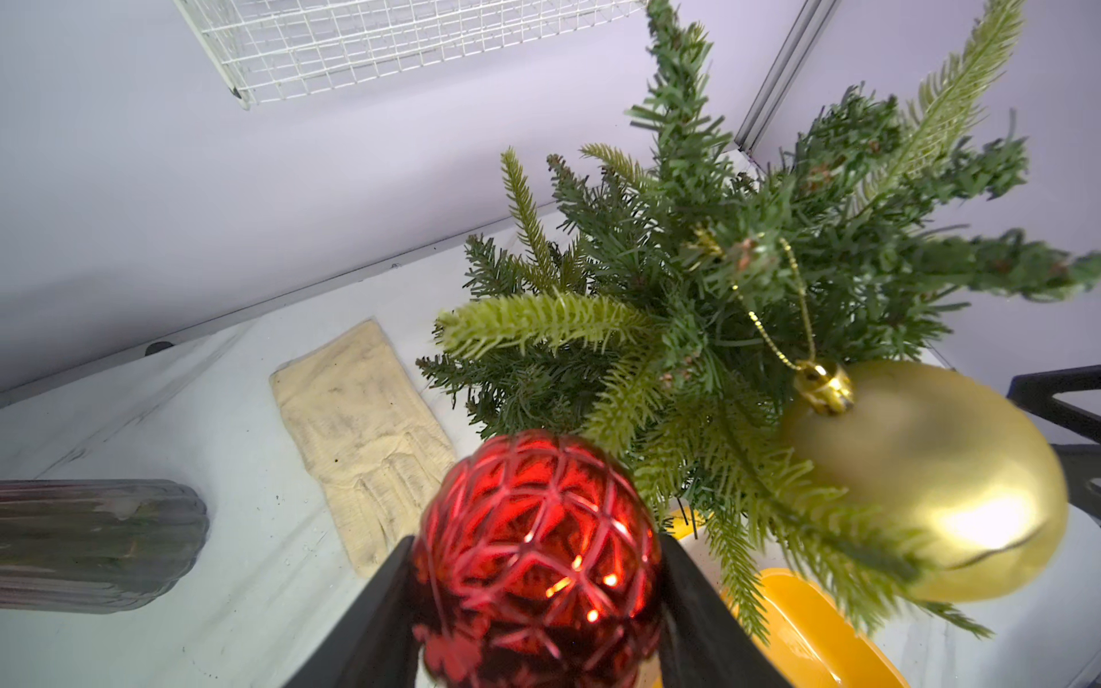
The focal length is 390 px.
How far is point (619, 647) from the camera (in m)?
0.067
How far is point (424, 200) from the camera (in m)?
0.521
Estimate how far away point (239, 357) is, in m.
0.468
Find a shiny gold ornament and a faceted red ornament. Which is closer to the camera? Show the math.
Shiny gold ornament: at (930, 450), depth ≈ 8.8 cm
Faceted red ornament: at (537, 555), depth ≈ 6.8 cm
Depths: 6.8 < 8.8
Closer to the camera: faceted red ornament
